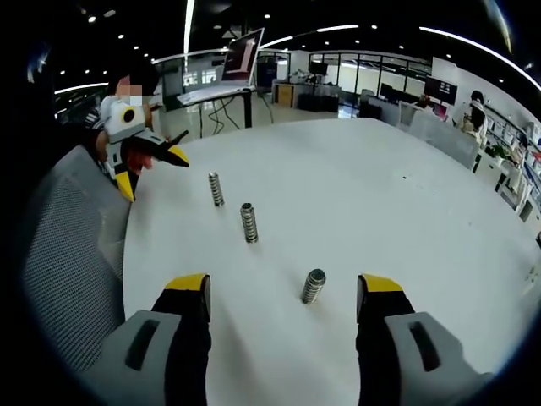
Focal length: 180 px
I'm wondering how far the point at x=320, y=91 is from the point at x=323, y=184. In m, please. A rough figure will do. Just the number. 4.82
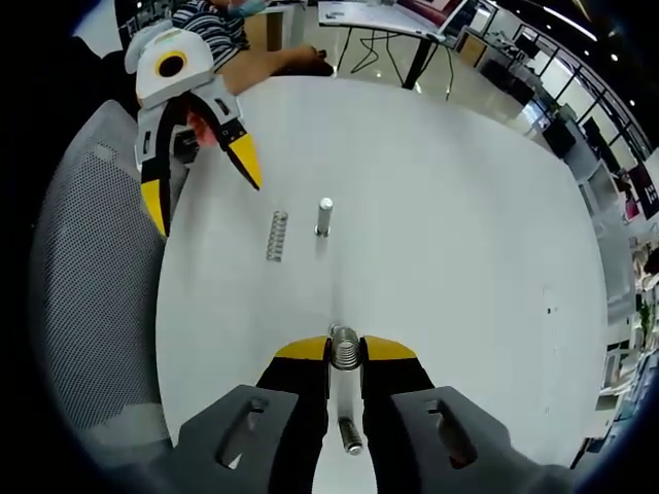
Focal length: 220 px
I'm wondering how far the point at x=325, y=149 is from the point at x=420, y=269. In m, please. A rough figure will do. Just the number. 0.20
